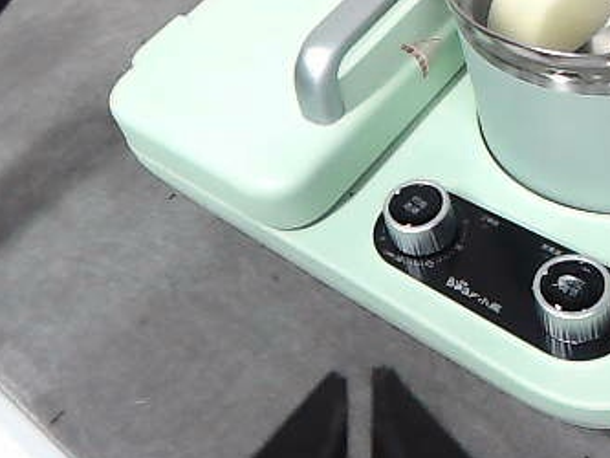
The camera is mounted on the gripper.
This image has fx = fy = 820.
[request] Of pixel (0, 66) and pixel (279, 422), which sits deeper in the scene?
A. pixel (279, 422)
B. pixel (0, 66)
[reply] B. pixel (0, 66)
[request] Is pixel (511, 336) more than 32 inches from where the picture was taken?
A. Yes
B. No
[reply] B. No
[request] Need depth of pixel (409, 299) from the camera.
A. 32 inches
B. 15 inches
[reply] B. 15 inches
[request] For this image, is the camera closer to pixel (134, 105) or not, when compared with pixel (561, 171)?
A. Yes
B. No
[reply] B. No
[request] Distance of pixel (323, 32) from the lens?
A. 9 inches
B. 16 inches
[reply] B. 16 inches
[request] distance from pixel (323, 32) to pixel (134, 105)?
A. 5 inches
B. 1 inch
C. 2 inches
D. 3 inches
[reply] A. 5 inches
